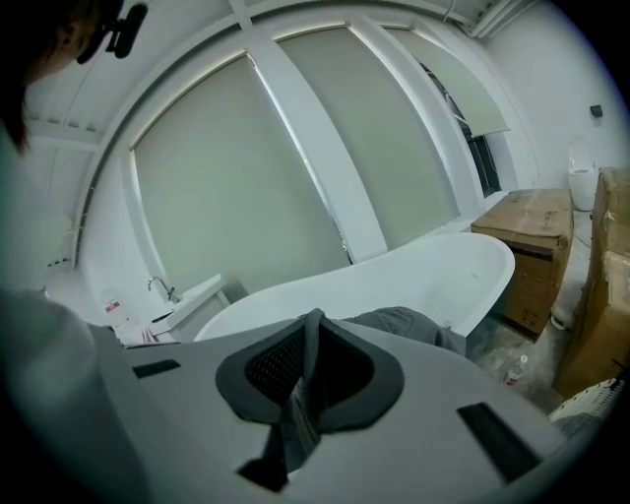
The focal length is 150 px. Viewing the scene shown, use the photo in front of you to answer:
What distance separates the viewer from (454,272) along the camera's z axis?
591 millimetres

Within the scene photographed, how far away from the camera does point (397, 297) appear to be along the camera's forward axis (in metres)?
0.754

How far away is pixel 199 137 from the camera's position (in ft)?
2.590

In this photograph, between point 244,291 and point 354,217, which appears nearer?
point 354,217

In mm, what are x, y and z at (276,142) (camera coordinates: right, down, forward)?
(-271, -685, 837)

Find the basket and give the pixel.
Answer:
[590, 398]

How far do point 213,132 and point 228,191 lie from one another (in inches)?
19.64

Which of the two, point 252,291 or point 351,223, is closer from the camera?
point 351,223

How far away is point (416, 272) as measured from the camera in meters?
0.709

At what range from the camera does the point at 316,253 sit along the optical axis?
0.983 meters

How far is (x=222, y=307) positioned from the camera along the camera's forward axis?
2.529 feet

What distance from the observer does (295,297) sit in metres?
0.809

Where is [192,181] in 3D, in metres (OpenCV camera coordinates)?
(-0.926, -0.484, 0.857)

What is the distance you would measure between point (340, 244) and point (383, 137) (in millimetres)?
788

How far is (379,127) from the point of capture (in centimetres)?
79.6

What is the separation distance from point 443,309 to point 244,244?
1276 millimetres

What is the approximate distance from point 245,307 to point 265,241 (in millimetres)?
439

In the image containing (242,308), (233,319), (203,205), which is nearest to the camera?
(233,319)
